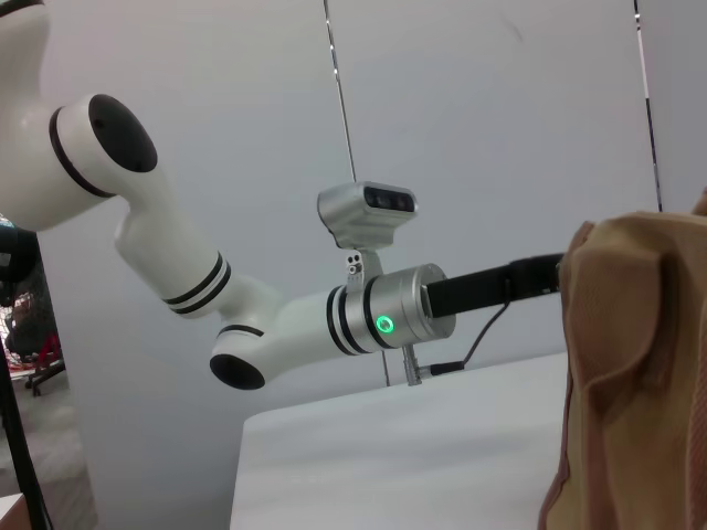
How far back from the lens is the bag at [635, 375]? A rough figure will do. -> 34 cm
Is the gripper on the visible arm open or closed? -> Can't tell; its end is hidden.
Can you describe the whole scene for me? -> A white robot arm with black bands reaches in from the left, with a silver camera mounted near its end and a black attachment extending to the right. A tan and brown fabric item fills the right edge, partly hiding the end of the attachment. Behind them are a plain pale wall and a white surface, with a glimpse of another area at the far left.
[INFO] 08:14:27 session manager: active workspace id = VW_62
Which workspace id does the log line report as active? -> The log line reports VW_62 as the active workspace id.
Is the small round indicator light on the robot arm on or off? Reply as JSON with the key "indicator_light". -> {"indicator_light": "on"}
